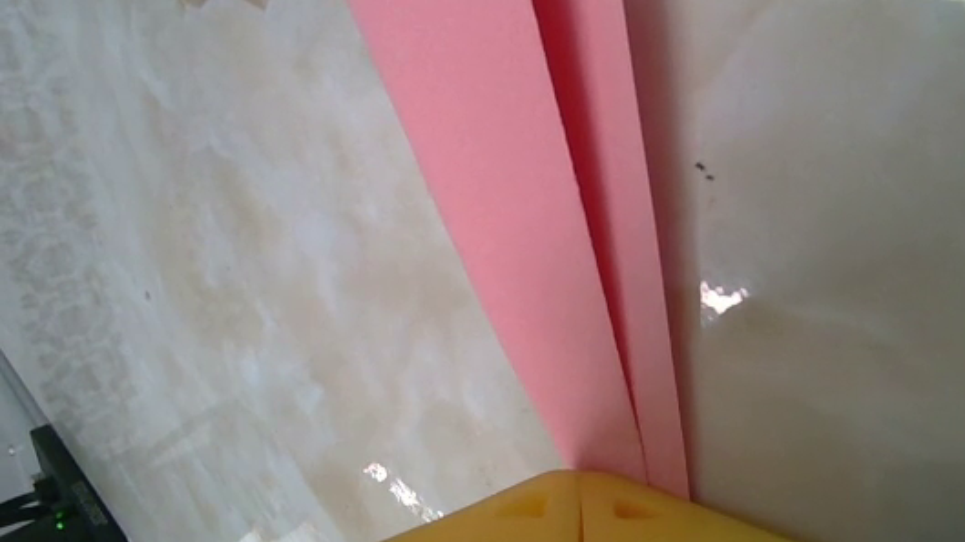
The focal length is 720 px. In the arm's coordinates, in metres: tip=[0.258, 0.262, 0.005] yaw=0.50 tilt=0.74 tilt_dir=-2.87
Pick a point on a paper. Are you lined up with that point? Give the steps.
Paper: at (493, 117)
Where the gripper would land if it went straight down: (590, 504)
Gap right in the image: about -0.012 m
Gap up in the image: about 0.050 m
Image right, in the arm's axes = (cos(yaw), sin(yaw)) = (cos(0.50), sin(0.50)) = (0.878, 0.479)
Image up, in the arm's axes = (-sin(yaw), cos(yaw)) = (-0.479, 0.878)
Move = gap right * image right + gap up * image up = -0.012 * (0.878, 0.479) + 0.050 * (-0.479, 0.878) = (-0.034, 0.038) m
Goal = tip + move = (0.258, 0.262) + (-0.034, 0.038) = (0.224, 0.300) m
Length of the move = sqrt((-0.034)^2 + 0.038^2) = 0.051 m
Lined up (within 0.02 m)? 0.051 >= 0.02, so no
